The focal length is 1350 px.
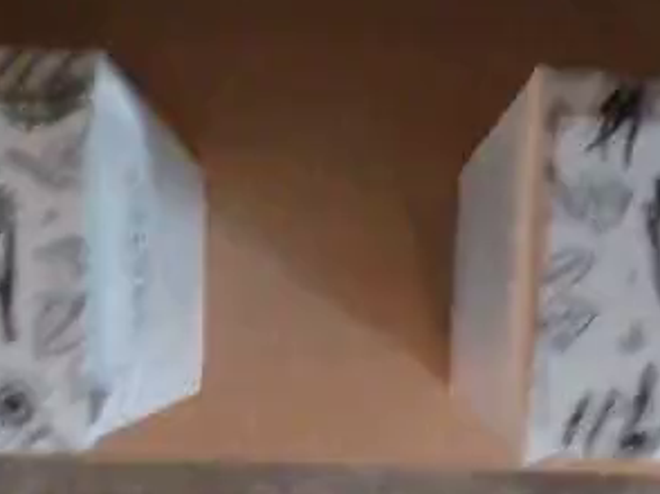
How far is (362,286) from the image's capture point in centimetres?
40.1

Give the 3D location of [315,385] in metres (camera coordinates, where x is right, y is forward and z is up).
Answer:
(-0.004, 0.399, -0.040)

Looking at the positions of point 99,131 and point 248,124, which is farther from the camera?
point 248,124

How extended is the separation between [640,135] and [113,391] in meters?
0.095

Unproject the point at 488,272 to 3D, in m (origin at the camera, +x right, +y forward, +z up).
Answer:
(0.033, 0.278, -0.005)

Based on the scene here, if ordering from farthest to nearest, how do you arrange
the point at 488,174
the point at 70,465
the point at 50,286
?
the point at 70,465
the point at 488,174
the point at 50,286

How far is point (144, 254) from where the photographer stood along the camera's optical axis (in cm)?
24.3

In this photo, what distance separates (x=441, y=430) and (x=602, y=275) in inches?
7.62

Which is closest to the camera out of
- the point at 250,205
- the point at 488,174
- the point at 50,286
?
the point at 50,286

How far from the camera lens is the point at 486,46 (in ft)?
1.330

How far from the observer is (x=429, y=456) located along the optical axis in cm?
39.9

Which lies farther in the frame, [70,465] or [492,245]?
[70,465]

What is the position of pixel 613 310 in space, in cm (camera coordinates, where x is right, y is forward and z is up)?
(4.4, 21.2, -1.0)

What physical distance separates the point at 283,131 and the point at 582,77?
7.59 inches

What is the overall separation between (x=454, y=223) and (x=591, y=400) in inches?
7.55

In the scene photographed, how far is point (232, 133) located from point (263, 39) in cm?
3.0

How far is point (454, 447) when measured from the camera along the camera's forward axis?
0.399 meters

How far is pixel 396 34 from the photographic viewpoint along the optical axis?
405 mm

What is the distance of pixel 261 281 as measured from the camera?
0.401 m

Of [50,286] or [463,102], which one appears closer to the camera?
[50,286]

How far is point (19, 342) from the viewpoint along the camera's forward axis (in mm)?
214

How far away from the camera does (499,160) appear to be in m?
0.272

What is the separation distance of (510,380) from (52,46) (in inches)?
8.72
